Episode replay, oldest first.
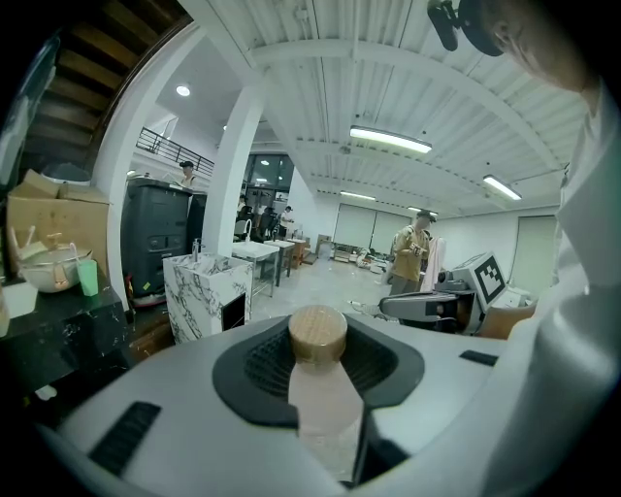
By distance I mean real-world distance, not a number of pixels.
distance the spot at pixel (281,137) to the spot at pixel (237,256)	217 cm
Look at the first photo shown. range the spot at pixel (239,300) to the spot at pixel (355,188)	466 cm
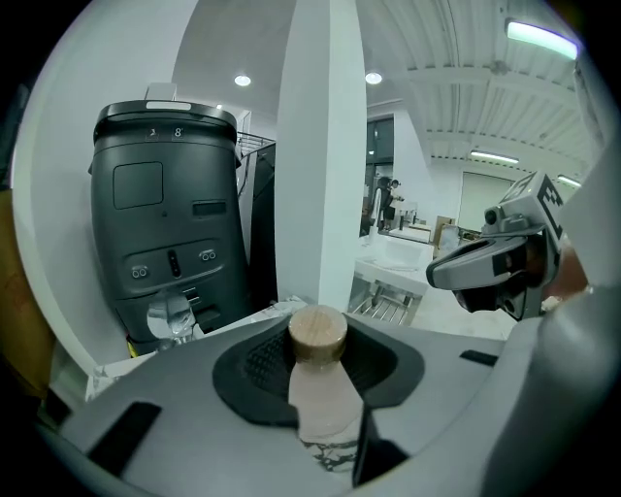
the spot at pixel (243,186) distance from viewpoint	86 cm
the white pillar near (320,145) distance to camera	33 cm
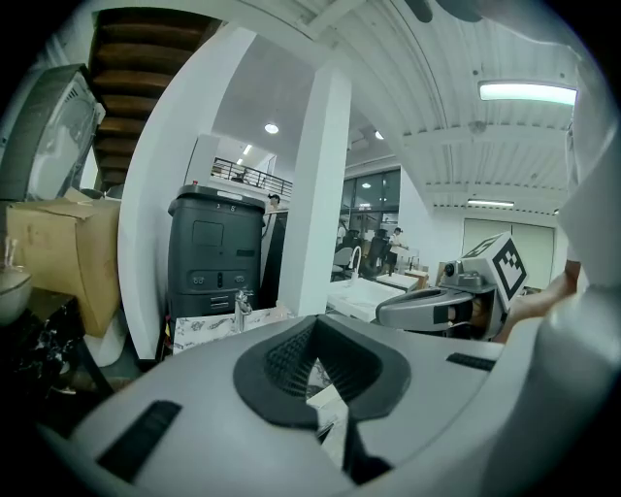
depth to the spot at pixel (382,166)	537 cm
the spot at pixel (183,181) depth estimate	128 cm
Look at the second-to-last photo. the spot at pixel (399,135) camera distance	379 cm
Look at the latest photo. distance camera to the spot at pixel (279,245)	117 cm
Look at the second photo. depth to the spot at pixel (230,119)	36 cm
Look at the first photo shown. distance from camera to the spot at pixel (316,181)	460 cm
